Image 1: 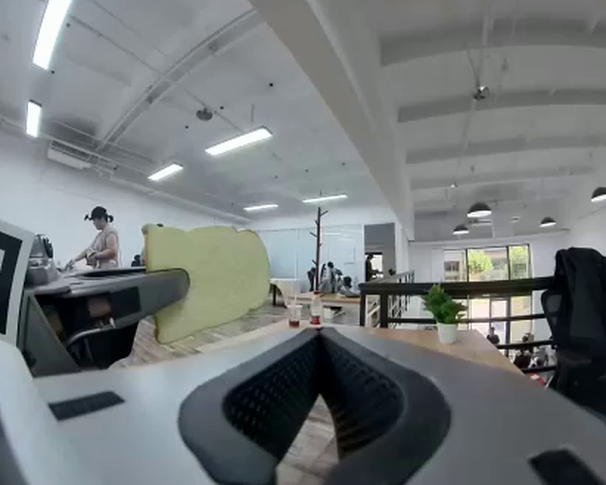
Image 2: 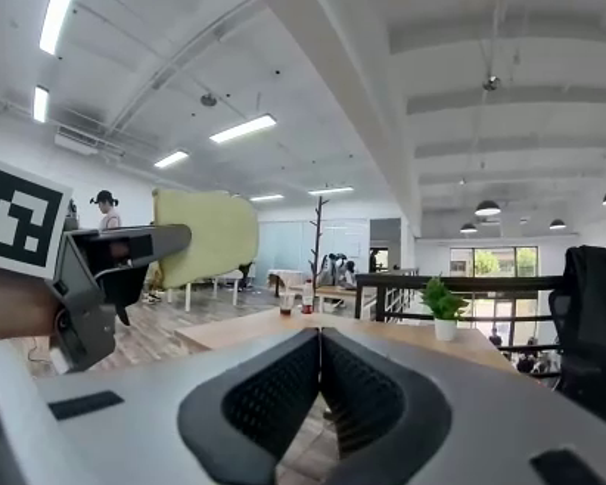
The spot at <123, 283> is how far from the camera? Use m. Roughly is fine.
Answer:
0.2
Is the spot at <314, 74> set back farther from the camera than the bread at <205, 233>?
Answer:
yes
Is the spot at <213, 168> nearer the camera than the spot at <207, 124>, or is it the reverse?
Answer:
spot at <207, 124>
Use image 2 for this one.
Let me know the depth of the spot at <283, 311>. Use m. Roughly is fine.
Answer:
1.3
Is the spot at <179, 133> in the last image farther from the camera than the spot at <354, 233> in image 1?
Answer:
no
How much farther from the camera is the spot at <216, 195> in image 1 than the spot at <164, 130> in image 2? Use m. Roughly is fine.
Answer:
2.4
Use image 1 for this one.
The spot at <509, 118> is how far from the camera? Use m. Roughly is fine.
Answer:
2.8
